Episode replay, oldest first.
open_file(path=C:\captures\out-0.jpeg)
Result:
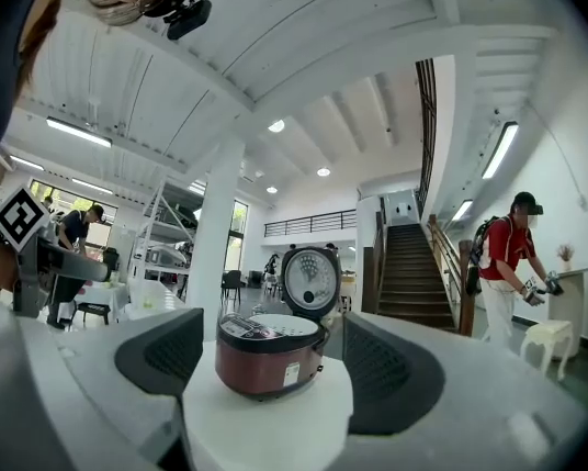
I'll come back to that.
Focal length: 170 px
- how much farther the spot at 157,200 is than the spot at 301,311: 0.55 meters
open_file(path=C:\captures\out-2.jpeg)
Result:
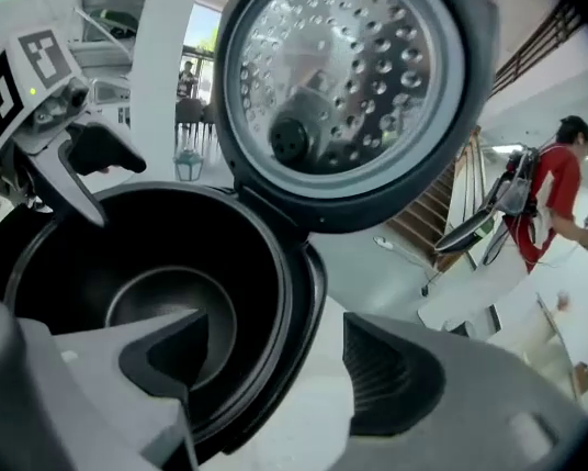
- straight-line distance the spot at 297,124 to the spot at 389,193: 0.10 meters
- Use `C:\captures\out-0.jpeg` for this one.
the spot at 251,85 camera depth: 1.31 meters
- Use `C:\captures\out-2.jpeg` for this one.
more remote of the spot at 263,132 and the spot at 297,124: the spot at 263,132
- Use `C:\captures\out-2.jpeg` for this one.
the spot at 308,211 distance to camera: 0.16 meters
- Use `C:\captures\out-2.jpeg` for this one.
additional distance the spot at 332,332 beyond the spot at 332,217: 0.17 meters
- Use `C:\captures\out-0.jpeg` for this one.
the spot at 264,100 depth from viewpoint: 1.42 meters
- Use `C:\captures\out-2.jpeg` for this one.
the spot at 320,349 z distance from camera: 0.28 meters
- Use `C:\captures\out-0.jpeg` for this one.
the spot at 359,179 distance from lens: 6.31 meters
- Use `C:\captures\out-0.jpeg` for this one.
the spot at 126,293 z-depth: 1.55 meters
